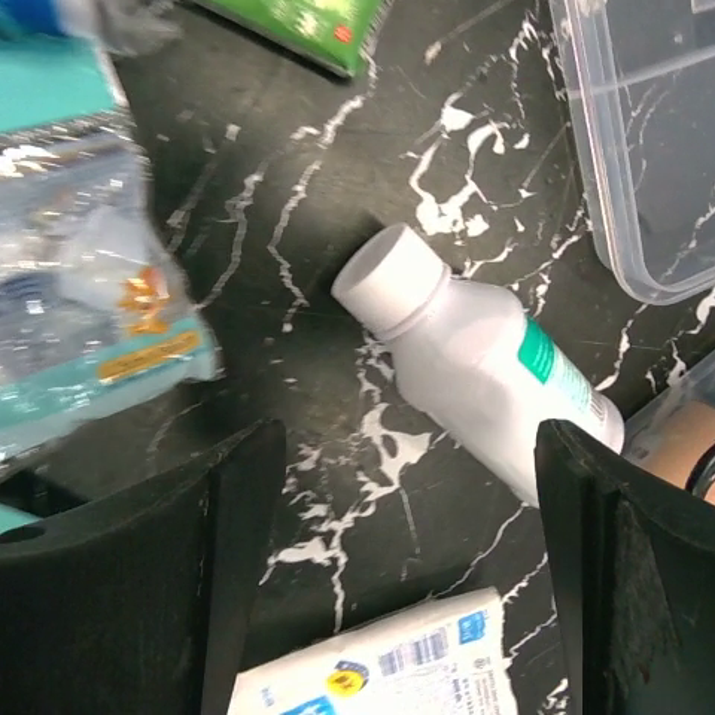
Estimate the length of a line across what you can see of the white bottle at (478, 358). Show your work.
Real size ~ 4.0 cm
Opposite edges: (422, 410), (525, 317)
Size in pixels = sqrt((525 - 422)**2 + (410 - 317)**2) = 139 px
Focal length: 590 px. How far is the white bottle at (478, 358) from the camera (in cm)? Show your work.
Depth = focal length * real size / size in pixels = 590 * 4.0 / 139 = 17.0 cm
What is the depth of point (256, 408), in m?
0.190
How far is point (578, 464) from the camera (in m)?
0.107
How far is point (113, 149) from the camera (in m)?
0.149
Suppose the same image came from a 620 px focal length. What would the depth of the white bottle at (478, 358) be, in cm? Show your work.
Depth = focal length * real size / size in pixels = 620 * 4.0 / 139 = 17.8 cm
